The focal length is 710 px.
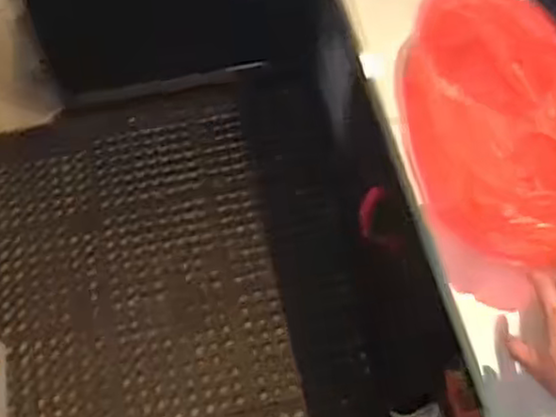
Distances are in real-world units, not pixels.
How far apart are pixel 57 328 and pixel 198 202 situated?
46.1 cm

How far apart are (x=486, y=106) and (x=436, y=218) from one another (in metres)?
0.168

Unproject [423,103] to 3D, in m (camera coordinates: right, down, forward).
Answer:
(0.200, -0.144, 0.957)

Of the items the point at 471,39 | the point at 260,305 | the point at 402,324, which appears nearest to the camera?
the point at 471,39

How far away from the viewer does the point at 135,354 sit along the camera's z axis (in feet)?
5.500

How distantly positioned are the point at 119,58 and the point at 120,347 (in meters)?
0.707

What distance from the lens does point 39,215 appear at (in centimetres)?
180.9

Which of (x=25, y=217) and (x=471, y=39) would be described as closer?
(x=471, y=39)

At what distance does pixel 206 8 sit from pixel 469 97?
91.9 centimetres

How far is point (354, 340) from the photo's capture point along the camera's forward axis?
62.80 inches

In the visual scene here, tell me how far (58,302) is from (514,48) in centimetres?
123.8

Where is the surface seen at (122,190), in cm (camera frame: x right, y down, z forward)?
(-40.7, -4.7, 186.4)

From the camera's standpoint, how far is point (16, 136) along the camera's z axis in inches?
72.56

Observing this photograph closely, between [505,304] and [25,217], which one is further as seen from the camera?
[25,217]

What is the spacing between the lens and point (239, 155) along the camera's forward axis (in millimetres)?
1887

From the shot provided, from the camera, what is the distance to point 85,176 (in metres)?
1.858

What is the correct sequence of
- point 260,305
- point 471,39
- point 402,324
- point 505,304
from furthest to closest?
point 260,305 → point 402,324 → point 471,39 → point 505,304

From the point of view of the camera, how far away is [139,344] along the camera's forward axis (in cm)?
168.9

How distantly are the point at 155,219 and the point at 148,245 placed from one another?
0.226ft

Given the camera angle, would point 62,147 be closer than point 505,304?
No

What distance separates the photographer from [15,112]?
1988 mm

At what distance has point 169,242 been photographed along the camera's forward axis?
1801 millimetres

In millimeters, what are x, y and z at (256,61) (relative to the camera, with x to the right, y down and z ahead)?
(-53, -361, 1729)
